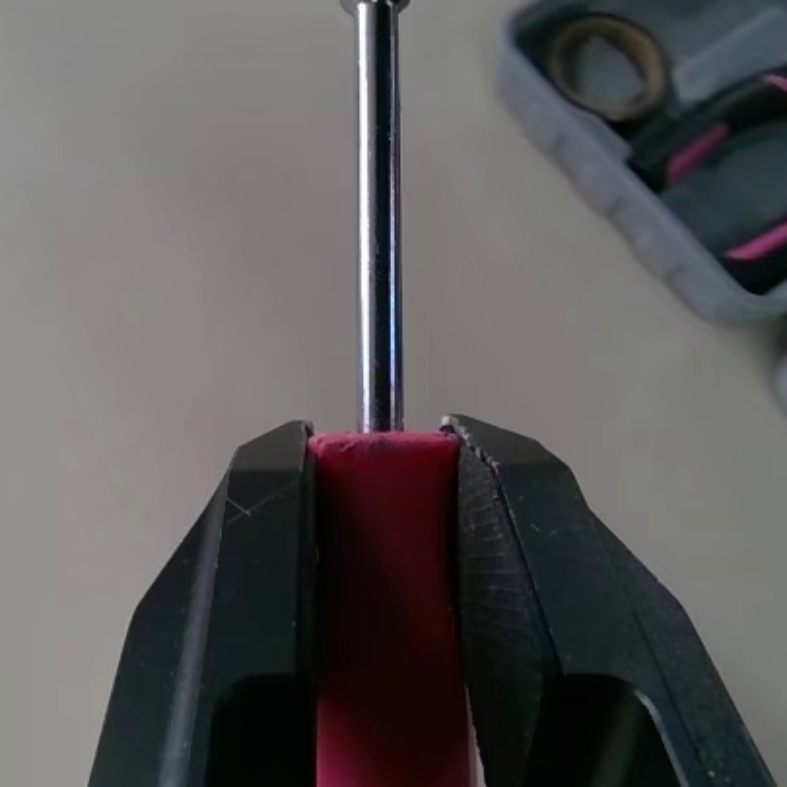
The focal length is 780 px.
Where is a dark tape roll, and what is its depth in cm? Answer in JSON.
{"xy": [624, 35], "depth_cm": 24.9}
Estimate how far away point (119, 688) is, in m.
0.06
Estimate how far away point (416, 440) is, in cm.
8.6
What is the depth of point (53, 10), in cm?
24.7
